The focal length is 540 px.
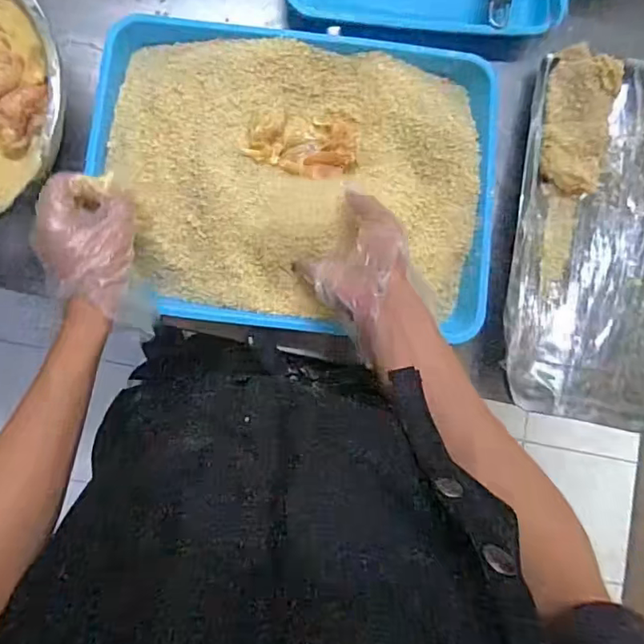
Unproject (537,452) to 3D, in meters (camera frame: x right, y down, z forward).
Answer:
(0.536, 0.311, 1.464)

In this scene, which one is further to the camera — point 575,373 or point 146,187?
point 575,373

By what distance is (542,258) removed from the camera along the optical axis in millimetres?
573

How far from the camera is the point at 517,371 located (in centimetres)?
56.7

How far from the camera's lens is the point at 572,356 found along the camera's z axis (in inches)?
22.38

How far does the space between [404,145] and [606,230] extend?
0.225 metres

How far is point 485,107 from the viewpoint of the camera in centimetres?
53.5

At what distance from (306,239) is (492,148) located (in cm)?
21.6

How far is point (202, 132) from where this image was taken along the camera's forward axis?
0.506m

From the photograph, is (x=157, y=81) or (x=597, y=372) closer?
(x=157, y=81)

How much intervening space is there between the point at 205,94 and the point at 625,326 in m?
0.482

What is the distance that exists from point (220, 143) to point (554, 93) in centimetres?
35.0

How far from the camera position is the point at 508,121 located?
0.586m

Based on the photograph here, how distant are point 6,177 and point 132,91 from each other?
0.495 ft

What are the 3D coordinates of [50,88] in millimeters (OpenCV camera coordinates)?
(-234, -202, 422)

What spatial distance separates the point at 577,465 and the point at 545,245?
1075 millimetres

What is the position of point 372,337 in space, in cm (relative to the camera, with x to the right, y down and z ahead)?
(3.8, 0.8, 41.9)

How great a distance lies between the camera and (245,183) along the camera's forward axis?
0.516 metres

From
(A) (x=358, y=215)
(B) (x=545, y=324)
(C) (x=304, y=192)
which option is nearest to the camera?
(A) (x=358, y=215)

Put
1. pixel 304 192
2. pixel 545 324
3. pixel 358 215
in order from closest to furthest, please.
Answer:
1. pixel 358 215
2. pixel 304 192
3. pixel 545 324

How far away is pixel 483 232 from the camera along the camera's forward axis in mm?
544

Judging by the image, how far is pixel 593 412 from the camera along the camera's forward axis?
0.561 meters

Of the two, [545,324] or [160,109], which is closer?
[160,109]
